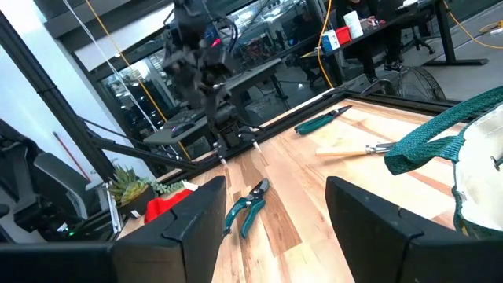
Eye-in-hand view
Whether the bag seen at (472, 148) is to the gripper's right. Yes
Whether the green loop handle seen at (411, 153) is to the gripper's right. Yes
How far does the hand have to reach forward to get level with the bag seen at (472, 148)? About 1.2in
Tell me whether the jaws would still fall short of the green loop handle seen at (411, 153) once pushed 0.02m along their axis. Yes
